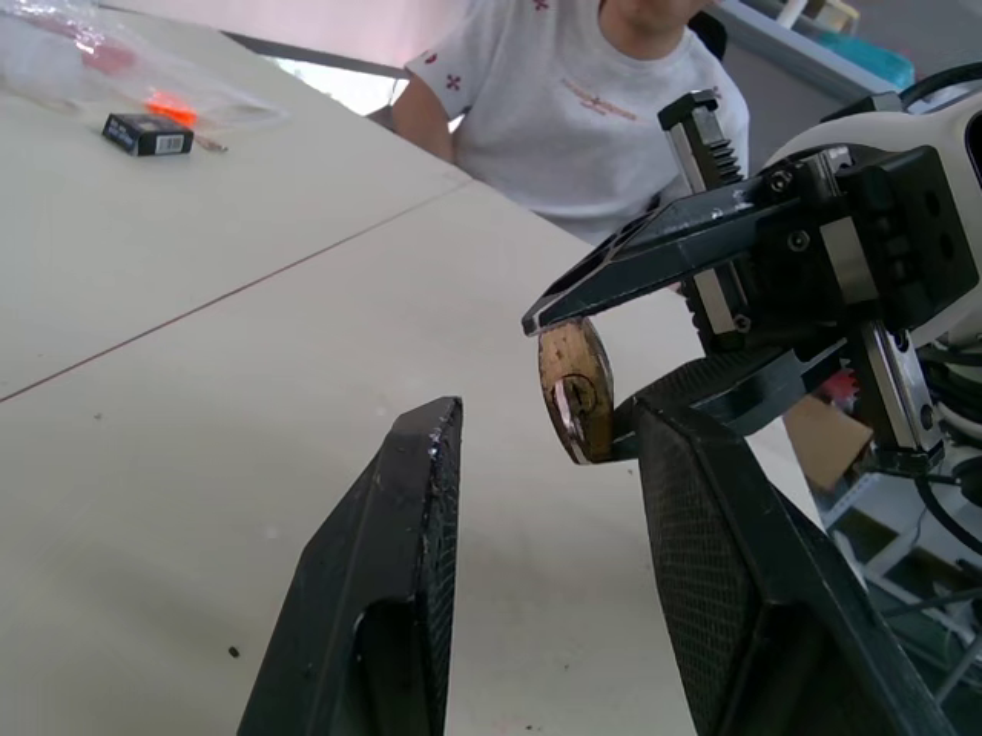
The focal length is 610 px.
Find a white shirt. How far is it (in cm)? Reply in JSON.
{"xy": [560, 131], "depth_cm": 81.6}
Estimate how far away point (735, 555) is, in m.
0.064
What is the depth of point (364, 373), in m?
0.300
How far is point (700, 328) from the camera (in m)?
0.170
